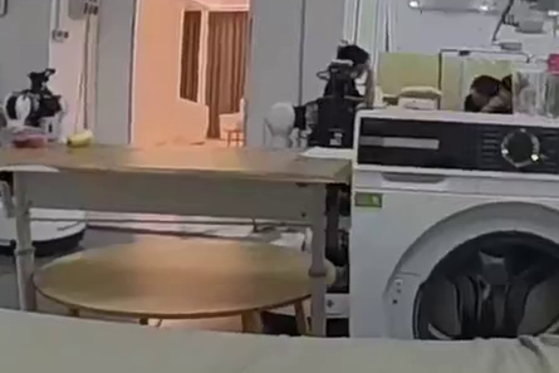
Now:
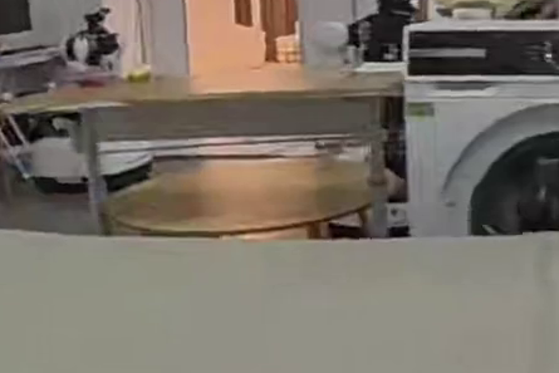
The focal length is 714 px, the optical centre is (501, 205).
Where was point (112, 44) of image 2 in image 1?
[54, 106]
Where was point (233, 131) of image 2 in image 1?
[169, 207]
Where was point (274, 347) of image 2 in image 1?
out of view
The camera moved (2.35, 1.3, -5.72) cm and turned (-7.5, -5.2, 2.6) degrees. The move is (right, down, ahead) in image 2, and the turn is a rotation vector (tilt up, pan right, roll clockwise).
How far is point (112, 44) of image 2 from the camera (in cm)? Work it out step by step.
Match in image 1: (54, 106)
Lens distortion: too large to triangulate
Estimated depth ≈ 353.7 cm
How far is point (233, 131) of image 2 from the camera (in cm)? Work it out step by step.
Match in image 1: (169, 207)
Lens distortion: too large to triangulate
Estimated depth ≈ 146.6 cm
